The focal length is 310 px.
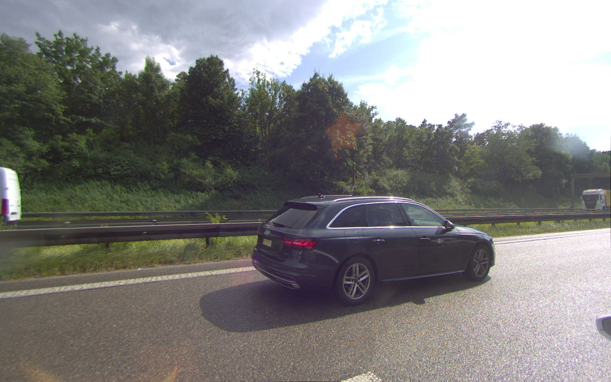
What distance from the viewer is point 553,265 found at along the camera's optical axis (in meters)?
6.77

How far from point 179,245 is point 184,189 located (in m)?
25.9

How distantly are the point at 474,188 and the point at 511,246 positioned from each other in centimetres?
5409

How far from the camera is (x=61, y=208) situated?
13.2 m

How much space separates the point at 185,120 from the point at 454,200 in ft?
137

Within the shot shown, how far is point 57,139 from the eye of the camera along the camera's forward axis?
28886mm

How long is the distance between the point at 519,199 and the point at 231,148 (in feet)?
183

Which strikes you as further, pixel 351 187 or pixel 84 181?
pixel 351 187

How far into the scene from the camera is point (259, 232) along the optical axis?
11.7ft

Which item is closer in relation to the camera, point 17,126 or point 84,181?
point 84,181

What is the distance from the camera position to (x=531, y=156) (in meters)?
60.7

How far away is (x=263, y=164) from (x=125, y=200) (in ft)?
54.3

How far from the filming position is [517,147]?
60220 millimetres

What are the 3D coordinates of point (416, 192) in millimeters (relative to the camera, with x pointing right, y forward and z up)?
(16527, 47839, 62)

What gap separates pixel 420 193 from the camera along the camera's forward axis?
4804 centimetres

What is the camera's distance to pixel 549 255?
7853 millimetres

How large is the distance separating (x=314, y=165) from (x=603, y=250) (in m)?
27.5

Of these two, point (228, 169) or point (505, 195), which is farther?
point (505, 195)

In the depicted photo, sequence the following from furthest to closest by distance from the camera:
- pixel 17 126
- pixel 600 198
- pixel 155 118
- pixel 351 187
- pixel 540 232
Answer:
pixel 600 198 → pixel 351 187 → pixel 155 118 → pixel 17 126 → pixel 540 232

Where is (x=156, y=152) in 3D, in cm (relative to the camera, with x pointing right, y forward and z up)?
(-1681, 3471, 437)

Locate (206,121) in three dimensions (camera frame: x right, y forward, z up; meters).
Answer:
(-11.68, 36.21, 8.02)

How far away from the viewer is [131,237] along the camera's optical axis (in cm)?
631

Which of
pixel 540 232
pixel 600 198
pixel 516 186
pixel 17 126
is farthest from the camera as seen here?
pixel 516 186
